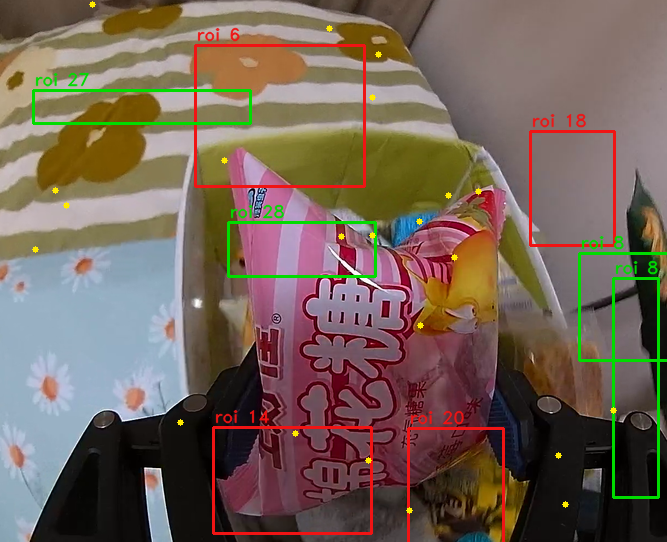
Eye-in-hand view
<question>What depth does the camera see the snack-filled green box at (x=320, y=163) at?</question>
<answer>0.264m</answer>
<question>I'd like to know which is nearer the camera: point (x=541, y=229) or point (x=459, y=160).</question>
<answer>Point (x=459, y=160)</answer>
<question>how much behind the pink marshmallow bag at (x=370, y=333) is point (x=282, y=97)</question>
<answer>0.612m</answer>
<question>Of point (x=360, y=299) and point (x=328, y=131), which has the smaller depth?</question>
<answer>Point (x=360, y=299)</answer>
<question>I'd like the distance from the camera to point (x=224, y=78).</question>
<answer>0.680m</answer>
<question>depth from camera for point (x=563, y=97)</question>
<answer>0.598m</answer>
